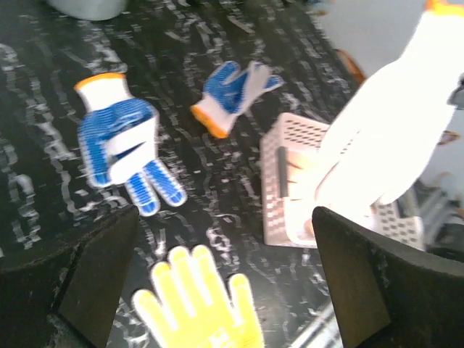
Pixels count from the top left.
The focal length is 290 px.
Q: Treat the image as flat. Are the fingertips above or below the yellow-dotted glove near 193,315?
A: above
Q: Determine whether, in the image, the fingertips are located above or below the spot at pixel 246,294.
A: above
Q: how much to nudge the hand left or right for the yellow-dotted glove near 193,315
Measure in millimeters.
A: left: 42 mm
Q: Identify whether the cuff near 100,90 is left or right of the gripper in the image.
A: left
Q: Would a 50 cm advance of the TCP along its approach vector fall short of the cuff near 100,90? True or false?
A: false
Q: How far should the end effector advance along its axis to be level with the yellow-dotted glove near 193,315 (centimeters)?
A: 1.8 cm
